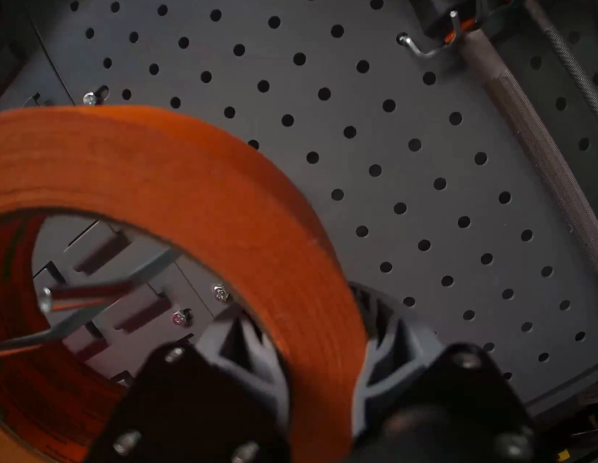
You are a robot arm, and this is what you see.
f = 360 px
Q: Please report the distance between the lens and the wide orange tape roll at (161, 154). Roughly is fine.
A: About 61mm.
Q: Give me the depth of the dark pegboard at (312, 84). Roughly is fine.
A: About 186mm.
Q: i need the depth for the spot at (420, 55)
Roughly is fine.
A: About 160mm.
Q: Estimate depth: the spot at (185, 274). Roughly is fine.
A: About 235mm.
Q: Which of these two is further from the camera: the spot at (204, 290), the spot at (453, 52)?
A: The spot at (204, 290).
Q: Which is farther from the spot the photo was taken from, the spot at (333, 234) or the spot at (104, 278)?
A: The spot at (104, 278).
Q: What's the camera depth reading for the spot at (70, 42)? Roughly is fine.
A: About 210mm.
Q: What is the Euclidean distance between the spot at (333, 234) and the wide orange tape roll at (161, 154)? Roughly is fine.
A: About 152mm.
